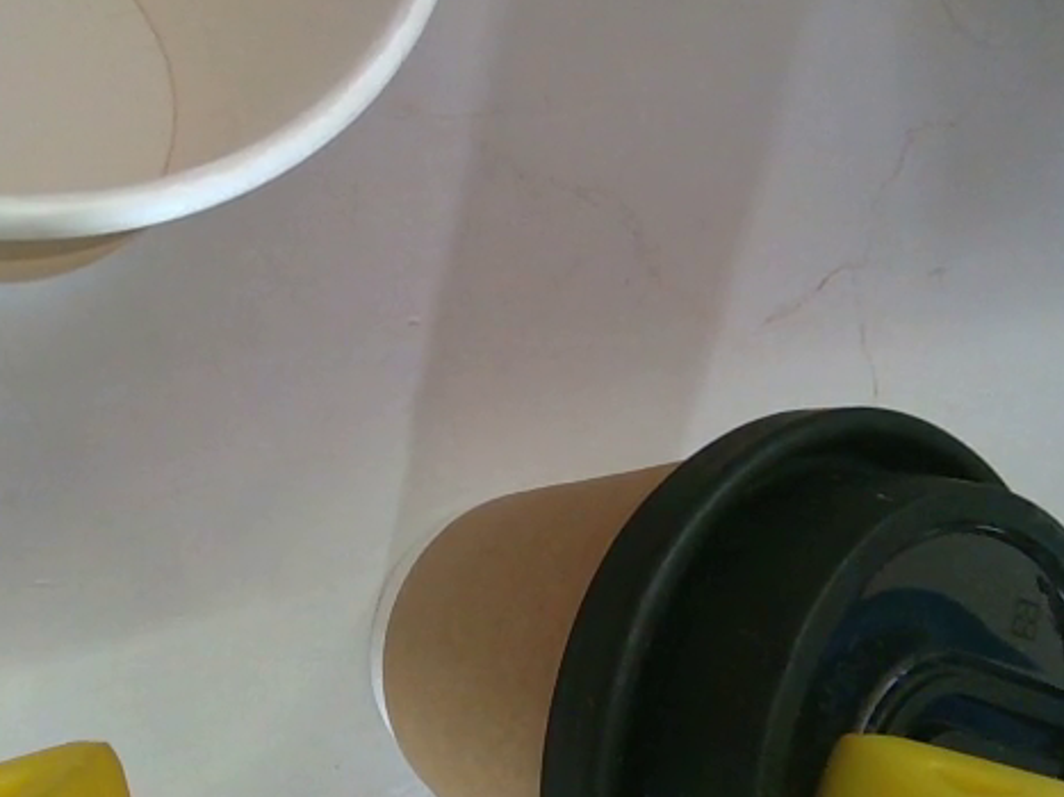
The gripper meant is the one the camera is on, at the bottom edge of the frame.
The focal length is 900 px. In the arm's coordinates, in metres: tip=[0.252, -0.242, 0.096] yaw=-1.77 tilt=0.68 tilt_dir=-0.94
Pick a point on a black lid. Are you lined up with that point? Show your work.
Black lid: pixel (835, 574)
Going straight down, the gripper lands at: (262, 659)
Offset right in the image ≈ 0.029 m
Offset up in the image ≈ 0.022 m
Image right, in the arm's axes = (cos(yaw), sin(yaw)) = (cos(-1.77), sin(-1.77)) = (-0.198, -0.980)
Image up, in the arm's axes = (-sin(yaw), cos(yaw)) = (0.980, -0.198)
Move = offset right · image right + offset up · image up = 0.029 · (-0.198, -0.980) + 0.022 · (0.980, -0.198) = (0.016, -0.033) m
Goal = tip + move = (0.252, -0.242) + (0.016, -0.033) = (0.268, -0.275) m
Length of the move = √(0.016² + (-0.033)²) = 0.037 m
Lined up (within 0.02 m)? 0.037 ≥ 0.02, so no
